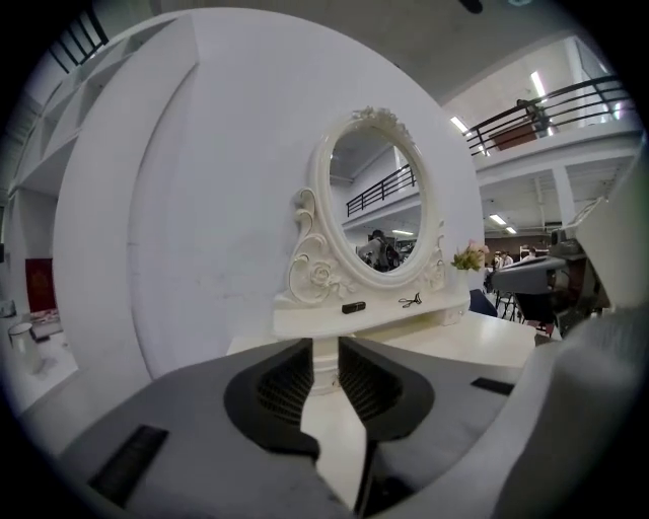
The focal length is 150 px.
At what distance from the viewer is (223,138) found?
350mm

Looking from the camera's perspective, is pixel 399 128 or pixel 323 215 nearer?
pixel 323 215

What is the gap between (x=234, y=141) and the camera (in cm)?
36.3

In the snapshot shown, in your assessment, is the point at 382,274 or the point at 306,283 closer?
the point at 306,283

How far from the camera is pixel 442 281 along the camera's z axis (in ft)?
1.926

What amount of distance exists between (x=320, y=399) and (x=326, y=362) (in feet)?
0.257

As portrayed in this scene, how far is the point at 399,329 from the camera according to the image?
454mm

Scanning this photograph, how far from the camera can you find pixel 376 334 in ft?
1.412

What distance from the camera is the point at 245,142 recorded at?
1.227 ft

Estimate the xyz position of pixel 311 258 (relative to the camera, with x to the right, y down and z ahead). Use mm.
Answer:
(-35, -1, 414)

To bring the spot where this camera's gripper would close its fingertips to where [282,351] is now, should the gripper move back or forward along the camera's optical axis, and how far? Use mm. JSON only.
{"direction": "back", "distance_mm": 26}

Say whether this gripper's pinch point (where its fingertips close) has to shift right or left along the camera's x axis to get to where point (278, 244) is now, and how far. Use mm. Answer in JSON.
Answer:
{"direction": "left", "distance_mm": 138}

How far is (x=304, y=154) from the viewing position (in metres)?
0.431

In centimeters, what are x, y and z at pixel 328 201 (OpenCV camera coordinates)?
(1.0, -16.2, 40.8)

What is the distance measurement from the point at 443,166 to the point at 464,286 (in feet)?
2.048

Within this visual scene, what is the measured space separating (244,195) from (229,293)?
279 mm

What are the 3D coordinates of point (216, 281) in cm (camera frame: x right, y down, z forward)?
(-29.7, 6.1, 36.8)

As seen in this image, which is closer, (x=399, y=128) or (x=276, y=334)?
(x=276, y=334)

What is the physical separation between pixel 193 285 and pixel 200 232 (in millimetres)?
149

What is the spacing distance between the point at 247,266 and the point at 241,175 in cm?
26.3

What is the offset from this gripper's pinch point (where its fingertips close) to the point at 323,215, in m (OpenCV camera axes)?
(-0.009, -0.173, 0.297)

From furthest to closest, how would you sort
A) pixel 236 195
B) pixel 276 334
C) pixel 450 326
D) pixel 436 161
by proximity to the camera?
1. pixel 436 161
2. pixel 450 326
3. pixel 236 195
4. pixel 276 334

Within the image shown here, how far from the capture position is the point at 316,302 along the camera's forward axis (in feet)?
1.367

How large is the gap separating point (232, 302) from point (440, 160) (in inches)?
43.69

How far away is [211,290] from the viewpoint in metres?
0.364

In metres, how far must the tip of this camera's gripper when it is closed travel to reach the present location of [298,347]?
0.031

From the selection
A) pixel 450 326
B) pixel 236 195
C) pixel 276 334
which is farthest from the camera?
pixel 450 326
